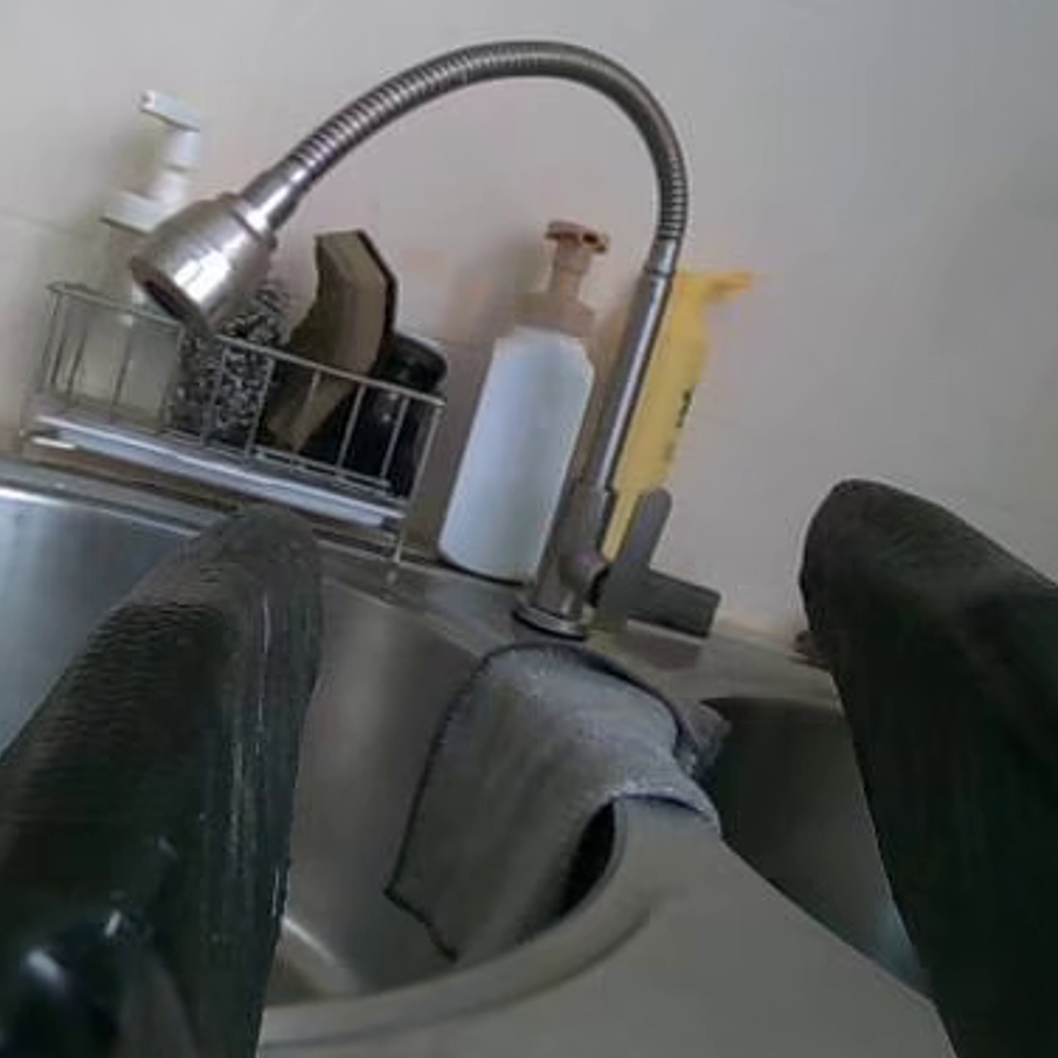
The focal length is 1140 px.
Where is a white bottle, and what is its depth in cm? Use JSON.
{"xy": [541, 375], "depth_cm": 59.6}
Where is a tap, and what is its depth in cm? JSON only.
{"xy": [204, 260], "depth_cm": 38.0}
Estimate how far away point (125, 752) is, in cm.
6.2
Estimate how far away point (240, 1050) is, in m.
0.069
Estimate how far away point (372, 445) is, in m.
0.590
